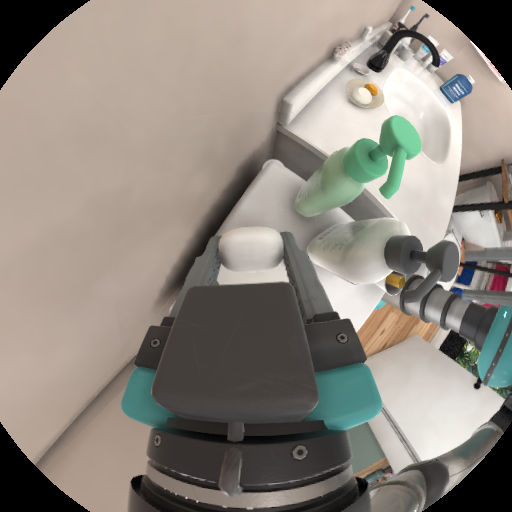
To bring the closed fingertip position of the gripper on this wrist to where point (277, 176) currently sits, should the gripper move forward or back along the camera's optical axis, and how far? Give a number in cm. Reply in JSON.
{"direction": "forward", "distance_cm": 12.2}

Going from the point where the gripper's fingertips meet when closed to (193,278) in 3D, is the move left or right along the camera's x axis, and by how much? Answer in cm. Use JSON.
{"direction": "left", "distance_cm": 3.4}

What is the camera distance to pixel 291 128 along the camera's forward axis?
0.27 metres

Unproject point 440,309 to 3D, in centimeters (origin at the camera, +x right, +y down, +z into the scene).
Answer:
(54.4, 15.8, 32.9)

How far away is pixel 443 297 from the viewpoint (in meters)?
0.34

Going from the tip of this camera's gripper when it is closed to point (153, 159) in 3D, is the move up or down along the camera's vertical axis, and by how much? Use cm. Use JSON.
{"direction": "up", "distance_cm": 5.5}

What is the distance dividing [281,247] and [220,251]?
47 millimetres

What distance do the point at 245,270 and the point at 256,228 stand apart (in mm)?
33

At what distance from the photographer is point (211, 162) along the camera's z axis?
18.8 cm

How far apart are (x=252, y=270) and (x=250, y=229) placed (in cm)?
3.1

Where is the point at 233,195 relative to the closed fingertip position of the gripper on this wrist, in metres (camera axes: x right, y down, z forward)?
(-0.044, -0.116, 0.207)

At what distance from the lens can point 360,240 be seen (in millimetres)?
153

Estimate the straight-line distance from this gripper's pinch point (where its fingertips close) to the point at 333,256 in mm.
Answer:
88

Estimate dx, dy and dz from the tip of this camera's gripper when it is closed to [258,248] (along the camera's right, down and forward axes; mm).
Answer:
(6, 8, -34)

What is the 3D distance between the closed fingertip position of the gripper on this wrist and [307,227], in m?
0.16

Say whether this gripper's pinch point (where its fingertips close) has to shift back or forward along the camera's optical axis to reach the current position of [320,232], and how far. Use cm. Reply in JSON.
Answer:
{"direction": "forward", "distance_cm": 13.1}

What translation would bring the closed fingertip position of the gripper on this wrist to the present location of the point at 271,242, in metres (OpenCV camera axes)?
(0.015, 0.003, -0.034)

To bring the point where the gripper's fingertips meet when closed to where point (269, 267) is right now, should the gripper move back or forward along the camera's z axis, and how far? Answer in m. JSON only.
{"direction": "back", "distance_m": 0.029}

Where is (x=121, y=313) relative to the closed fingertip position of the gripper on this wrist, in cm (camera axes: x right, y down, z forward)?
(-17.4, 8.9, 2.1)

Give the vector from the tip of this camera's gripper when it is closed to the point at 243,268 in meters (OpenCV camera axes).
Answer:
(-0.005, 0.022, -0.031)
